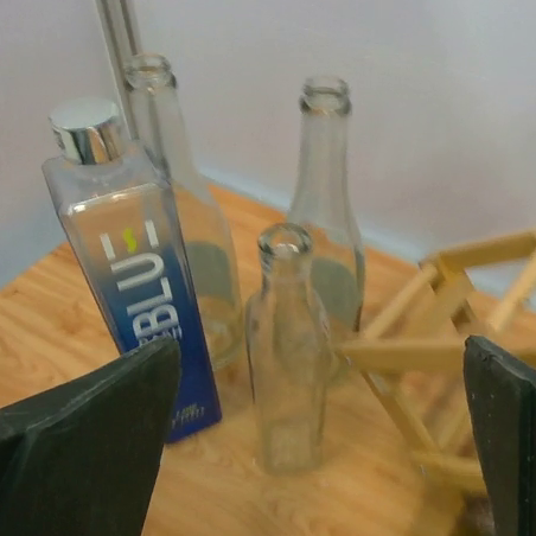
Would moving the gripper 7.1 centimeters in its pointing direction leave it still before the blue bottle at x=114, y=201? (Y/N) Y
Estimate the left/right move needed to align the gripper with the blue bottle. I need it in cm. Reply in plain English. Measured sideways from the fingers, the position of the blue bottle is 11.4 centimeters left.
